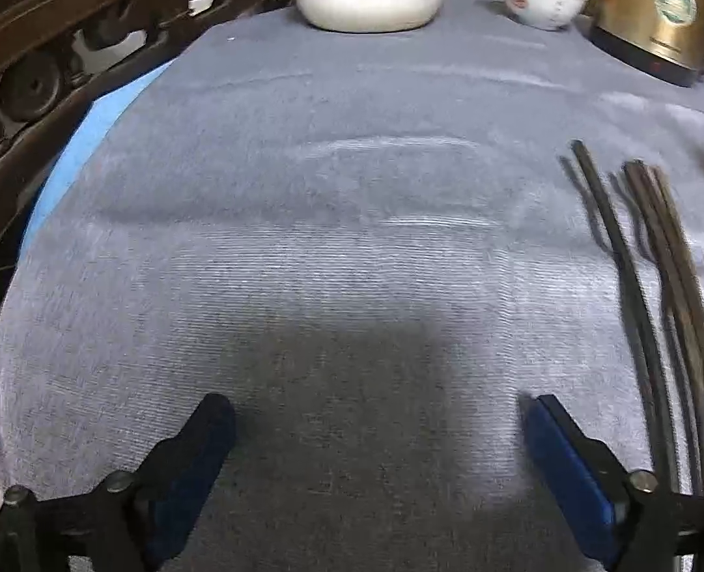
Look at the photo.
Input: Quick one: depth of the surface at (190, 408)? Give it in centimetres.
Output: Estimated at 11.9 cm.
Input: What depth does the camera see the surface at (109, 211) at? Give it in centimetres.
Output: Maybe 18.3 cm.
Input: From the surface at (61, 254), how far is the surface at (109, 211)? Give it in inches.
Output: Somewhere around 1.4 in.
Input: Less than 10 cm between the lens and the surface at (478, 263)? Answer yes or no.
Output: No
